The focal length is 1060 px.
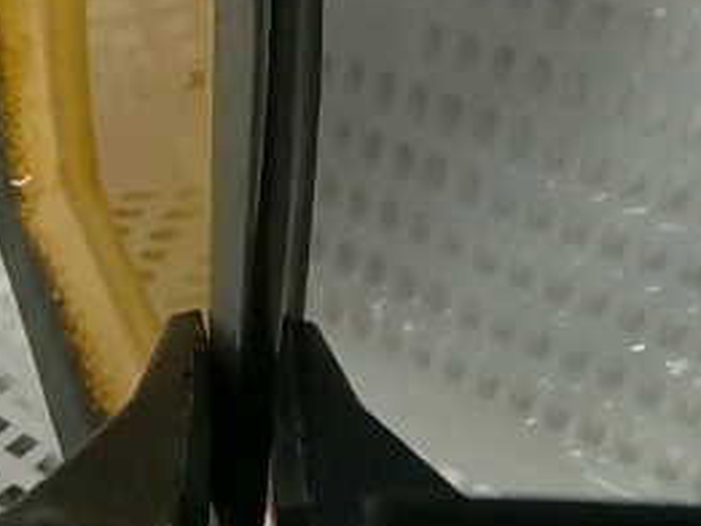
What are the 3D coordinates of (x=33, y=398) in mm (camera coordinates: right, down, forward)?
(-95, 40, 312)

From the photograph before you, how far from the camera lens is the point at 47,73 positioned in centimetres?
21.8

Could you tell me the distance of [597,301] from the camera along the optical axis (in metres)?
0.263

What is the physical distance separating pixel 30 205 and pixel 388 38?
3.94 inches

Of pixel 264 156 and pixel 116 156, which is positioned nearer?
pixel 264 156

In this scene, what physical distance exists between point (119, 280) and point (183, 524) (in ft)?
0.449

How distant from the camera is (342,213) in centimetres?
29.0

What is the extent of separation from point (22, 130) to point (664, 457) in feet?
0.557

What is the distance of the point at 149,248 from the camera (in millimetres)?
204

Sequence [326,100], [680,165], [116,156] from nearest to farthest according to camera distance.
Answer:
[116,156], [680,165], [326,100]

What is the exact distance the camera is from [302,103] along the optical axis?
11.3 cm

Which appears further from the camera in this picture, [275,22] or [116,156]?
[116,156]

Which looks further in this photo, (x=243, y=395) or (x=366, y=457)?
(x=243, y=395)

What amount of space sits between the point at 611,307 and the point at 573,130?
0.143 ft

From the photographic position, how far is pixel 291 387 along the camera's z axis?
0.381 feet

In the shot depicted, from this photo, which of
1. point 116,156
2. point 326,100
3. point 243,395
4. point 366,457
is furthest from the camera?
point 326,100

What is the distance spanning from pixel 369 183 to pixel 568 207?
53 millimetres

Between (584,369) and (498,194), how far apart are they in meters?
0.048

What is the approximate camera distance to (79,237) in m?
0.222

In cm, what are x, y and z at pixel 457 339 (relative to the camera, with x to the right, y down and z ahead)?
(2.7, 2.0, 28.3)

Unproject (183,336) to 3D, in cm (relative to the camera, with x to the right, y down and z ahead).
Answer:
(-2.2, 0.9, 13.6)

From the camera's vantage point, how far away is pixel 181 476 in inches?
3.61

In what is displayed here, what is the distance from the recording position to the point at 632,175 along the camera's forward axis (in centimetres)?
25.1
